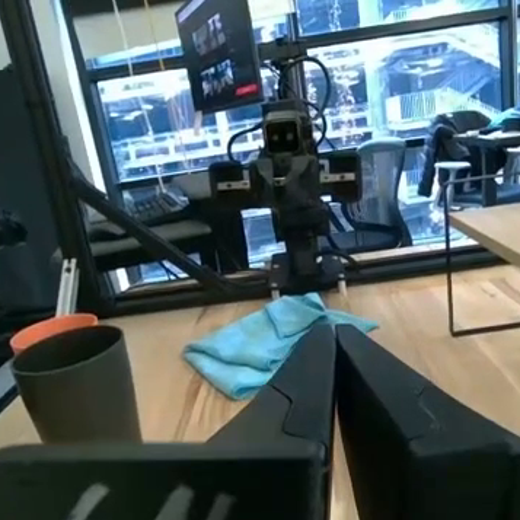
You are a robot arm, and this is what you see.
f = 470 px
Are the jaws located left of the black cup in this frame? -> No.
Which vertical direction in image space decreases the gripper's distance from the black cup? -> Down.
